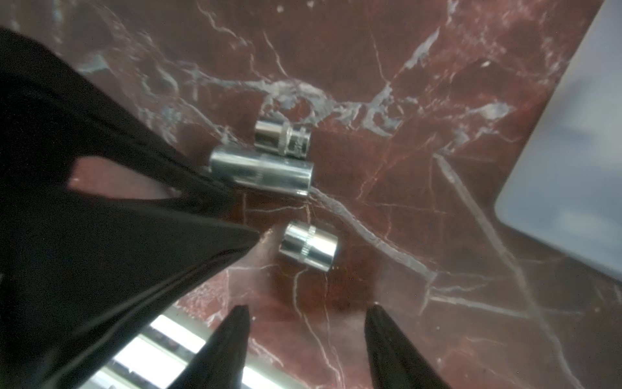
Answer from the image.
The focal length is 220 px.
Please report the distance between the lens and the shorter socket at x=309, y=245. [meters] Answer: It's roughly 0.102 meters from the lens.
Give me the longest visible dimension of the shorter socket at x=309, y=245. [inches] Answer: close to 1.0 inches
